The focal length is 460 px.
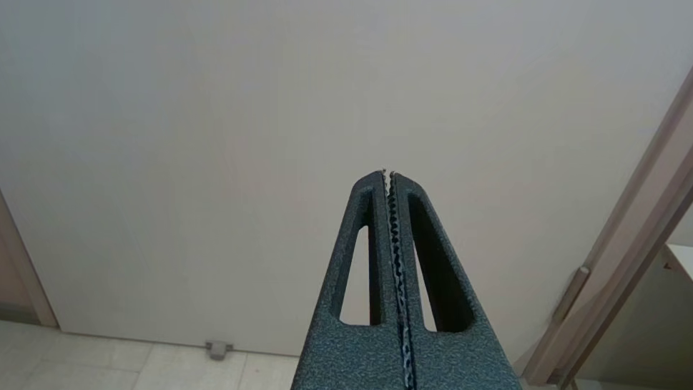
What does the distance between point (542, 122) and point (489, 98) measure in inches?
2.95

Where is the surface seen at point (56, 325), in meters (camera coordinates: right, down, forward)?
(-0.589, 0.266, 0.882)

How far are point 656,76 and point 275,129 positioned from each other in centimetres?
45.1

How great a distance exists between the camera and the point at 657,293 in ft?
2.168

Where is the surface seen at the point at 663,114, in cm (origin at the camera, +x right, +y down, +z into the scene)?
(37.5, -9.5, 53.2)

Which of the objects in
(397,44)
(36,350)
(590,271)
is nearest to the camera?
(397,44)

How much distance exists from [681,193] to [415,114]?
0.359 metres

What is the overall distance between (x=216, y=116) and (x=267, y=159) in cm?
8.7

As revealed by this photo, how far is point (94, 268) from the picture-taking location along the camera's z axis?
76.5 cm

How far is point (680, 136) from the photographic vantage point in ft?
1.748

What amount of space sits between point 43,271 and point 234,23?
0.593m

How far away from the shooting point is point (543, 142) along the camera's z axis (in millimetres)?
568

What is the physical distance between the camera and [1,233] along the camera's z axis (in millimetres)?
743

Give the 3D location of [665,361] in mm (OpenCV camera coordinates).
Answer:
(544, 284, 747)

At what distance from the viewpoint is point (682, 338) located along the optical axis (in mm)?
707

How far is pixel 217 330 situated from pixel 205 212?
289mm

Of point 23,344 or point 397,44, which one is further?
point 23,344

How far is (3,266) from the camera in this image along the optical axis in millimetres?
824

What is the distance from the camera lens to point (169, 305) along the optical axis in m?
0.810

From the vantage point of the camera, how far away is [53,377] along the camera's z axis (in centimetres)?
80.2

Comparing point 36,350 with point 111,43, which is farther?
point 36,350

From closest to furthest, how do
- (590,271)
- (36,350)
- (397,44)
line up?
(397,44)
(590,271)
(36,350)

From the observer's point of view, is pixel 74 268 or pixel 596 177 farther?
pixel 74 268
